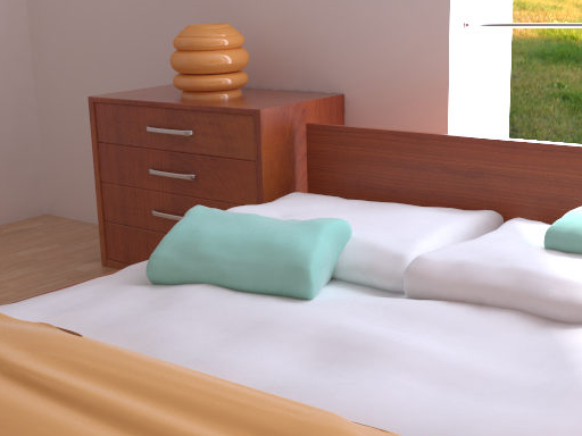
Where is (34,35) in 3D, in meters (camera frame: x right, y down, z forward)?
(-1.10, -0.78, 4.32)

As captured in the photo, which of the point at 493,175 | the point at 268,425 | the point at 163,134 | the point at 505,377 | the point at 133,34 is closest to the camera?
the point at 268,425

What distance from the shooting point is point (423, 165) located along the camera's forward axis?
2868 mm

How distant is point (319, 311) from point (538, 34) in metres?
3.19

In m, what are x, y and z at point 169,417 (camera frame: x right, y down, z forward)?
(-0.19, 0.32, 1.57)

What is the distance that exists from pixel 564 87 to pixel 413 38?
2.03m

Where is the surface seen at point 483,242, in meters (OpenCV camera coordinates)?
(0.44, 0.06, 2.32)

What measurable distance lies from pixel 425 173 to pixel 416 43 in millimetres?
465

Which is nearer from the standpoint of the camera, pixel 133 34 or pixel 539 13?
pixel 133 34

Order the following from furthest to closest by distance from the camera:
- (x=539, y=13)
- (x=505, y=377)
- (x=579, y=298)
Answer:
(x=539, y=13) → (x=579, y=298) → (x=505, y=377)

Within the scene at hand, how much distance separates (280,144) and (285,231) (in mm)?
785

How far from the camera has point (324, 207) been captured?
2.76 meters

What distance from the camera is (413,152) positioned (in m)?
2.88

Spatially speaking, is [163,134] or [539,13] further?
[539,13]

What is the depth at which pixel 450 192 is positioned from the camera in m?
2.83

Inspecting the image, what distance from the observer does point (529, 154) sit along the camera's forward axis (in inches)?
104

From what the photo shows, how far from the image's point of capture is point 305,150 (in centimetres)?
320

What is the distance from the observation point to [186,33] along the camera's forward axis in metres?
3.29

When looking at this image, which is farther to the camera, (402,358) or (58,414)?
(402,358)

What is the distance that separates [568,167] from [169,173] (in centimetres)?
131

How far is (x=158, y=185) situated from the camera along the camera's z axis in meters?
3.38

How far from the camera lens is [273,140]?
307cm

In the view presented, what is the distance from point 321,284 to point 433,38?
1099 mm
